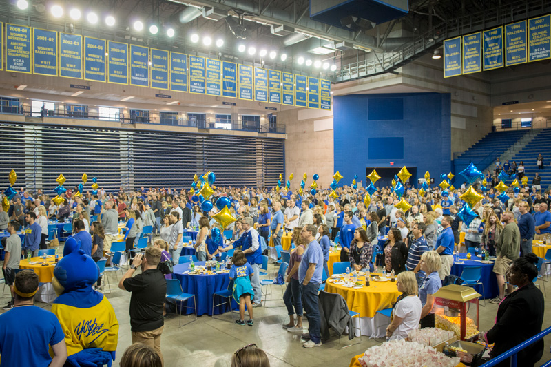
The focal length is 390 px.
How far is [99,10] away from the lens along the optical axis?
1888 cm

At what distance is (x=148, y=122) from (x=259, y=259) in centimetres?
1913

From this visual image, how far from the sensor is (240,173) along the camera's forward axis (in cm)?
2814

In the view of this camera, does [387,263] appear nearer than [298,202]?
Yes

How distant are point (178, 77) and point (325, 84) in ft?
27.7

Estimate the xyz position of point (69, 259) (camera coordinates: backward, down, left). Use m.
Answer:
(-3.06, 0.60, 1.61)

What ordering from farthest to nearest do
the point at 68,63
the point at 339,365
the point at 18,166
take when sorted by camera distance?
the point at 18,166 → the point at 68,63 → the point at 339,365

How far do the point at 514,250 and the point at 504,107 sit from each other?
28485mm

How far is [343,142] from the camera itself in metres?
27.0

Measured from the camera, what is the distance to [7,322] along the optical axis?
2.59 metres

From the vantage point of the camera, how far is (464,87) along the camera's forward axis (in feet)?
88.2

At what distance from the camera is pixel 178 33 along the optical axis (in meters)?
18.3

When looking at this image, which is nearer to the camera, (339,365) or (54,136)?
(339,365)

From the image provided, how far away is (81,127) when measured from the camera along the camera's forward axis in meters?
21.8

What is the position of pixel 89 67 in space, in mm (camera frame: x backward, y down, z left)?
(-13367, -3988, 6384)

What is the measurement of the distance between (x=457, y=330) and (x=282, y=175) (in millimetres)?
27463

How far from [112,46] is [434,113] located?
20121 millimetres

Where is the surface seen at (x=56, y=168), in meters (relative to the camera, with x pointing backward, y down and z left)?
(-21.09, -0.82, 11.82)

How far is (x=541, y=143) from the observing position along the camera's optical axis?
24.6m

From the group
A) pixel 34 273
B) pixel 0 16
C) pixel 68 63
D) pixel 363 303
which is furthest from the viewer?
pixel 0 16

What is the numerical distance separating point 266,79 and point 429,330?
50.7ft

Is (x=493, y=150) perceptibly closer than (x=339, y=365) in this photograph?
No

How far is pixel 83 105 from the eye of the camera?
73.5 feet
